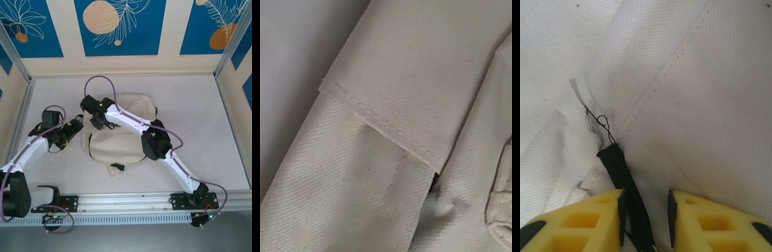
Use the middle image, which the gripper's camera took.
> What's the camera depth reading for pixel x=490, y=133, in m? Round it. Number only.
0.19
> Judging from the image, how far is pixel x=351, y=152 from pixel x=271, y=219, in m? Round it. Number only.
0.04
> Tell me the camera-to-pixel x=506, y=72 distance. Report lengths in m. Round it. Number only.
0.19
